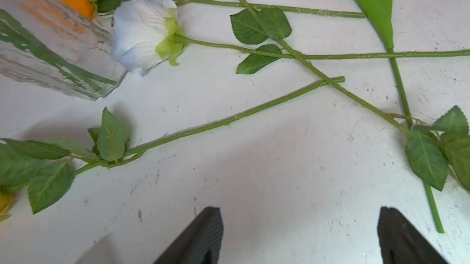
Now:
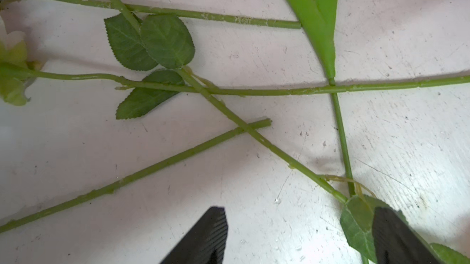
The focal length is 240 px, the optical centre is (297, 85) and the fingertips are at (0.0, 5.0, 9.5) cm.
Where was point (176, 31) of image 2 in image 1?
[280, 17]
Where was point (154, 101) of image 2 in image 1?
[261, 64]
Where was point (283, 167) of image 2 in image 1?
[354, 114]
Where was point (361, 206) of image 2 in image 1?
[423, 134]
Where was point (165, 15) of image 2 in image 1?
[273, 8]
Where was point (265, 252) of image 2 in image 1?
[341, 178]
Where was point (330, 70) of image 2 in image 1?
[390, 42]
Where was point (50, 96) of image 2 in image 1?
[192, 61]
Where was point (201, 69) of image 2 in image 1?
[294, 44]
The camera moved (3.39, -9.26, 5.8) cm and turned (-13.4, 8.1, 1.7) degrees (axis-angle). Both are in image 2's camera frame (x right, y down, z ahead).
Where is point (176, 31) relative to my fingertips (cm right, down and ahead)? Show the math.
Same point in image 1: (280, 17)
Lens distortion: small
Corrected for the turn = (280, 17) rotated by (13.4, -8.1, -1.7) degrees = (238, -51)
Disparity in y = -51 − 31 = -82 px
Pixels from centre = -51 − 85 = -136 px
Depth = (focal length × move down − pixels from centre × move ahead) / disparity = (240 × (-9.26) − (-136) × 5.8) / (-82) = (-2222.4 − (-788.8)) / (-82) = -1433.6 / (-82) = 17.5 cm
Right of the camera ≈ -8.9 cm
Down from the camera ≈ -3.7 cm
Offset = (right, down, depth) − fingertips = (-8.9, -3.7, 17.5) − (0.0, 5.0, 9.5) = (-8.9, -8.7, 8.0) cm
Between the fingers? no
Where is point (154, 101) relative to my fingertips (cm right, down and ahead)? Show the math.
Same point in image 1: (261, 64)
Lens distortion: small
Corrected for the turn = (261, 64) rotated by (13.4, -8.1, -1.7) degrees = (221, 5)
Disparity in y = 5 − 101 = -96 px
Pixels from centre = 5 − 85 = -80 px
Depth = (focal length × move down − pixels from centre × move ahead) / disparity = (240 × (-9.26) − (-80) × 5.8) / (-96) = (-2222.4 − (-464)) / (-96) = -1758.4 / (-96) = 18.3 cm
Right of the camera = (x − centre x) × depth / focal length = (154 − 297) × 18.3 / 240 = -10.9 cm
Down from the camera = (y − centre y) × depth / focal length = (101 − 85) × 18.3 / 240 = 1.2 cm
Offset = (right, down, depth) − fingertips = (-10.9, 1.2, 18.3) − (0.0, 5.0, 9.5) = (-10.9, -3.8, 8.8) cm
Between the fingers? no
